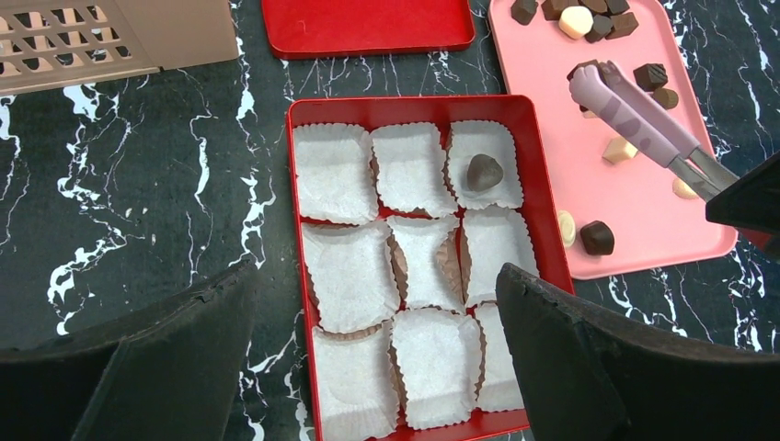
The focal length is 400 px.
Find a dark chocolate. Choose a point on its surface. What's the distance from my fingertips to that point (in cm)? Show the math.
Where the fingertips would meet: pixel (376, 271), depth ≈ 14.9 cm
Dark chocolate: pixel (486, 172), depth ≈ 34.0 cm
Forward = object depth - fingertip depth = 34.0 - 14.9 = 19.1 cm
Right of the fingertips ≈ 9.1 cm
Down from the fingertips ≈ -6.2 cm
Straight-line distance = sqrt(forward^2 + right^2 + down^2) = sqrt(19.1^2 + 9.1^2 + (-6.2)^2) = 22.0 cm
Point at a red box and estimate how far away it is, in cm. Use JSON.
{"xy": [508, 109], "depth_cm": 34.1}
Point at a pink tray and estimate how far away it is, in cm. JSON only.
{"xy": [621, 195], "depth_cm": 39.3}
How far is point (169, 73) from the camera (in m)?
0.333
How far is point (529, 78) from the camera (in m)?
0.402
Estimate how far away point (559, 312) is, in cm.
9.7
